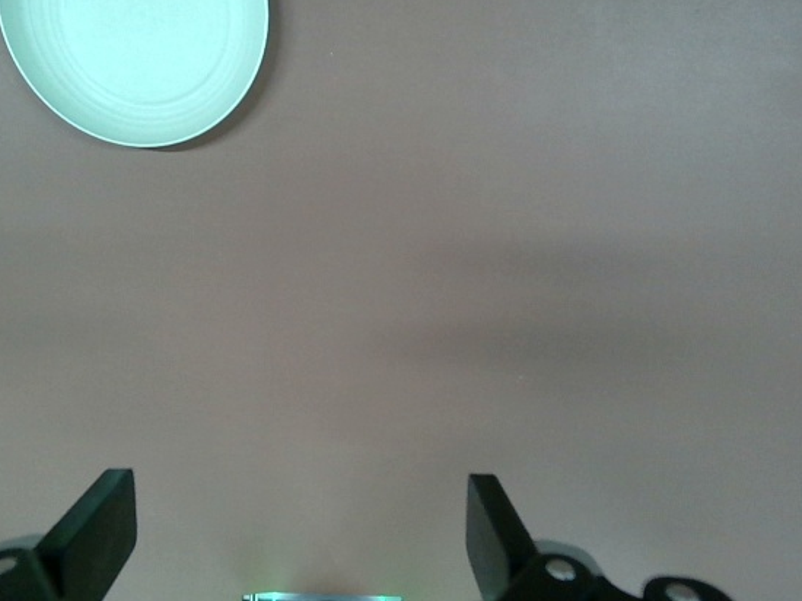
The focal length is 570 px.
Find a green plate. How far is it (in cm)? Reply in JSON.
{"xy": [130, 29], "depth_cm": 49.8}
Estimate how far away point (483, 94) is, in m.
0.522
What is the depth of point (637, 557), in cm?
65.3
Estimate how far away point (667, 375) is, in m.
0.595
